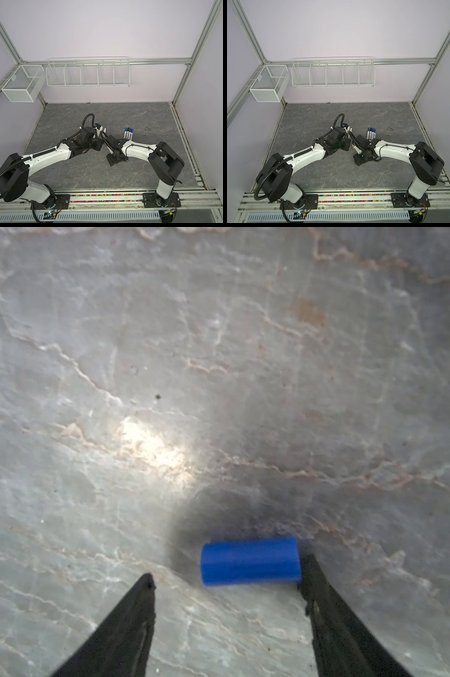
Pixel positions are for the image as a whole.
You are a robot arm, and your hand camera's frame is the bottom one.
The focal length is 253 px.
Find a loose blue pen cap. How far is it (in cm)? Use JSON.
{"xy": [250, 561], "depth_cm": 8.6}
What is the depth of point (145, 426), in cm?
9.0
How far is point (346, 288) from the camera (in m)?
0.071
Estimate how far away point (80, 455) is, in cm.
9.8
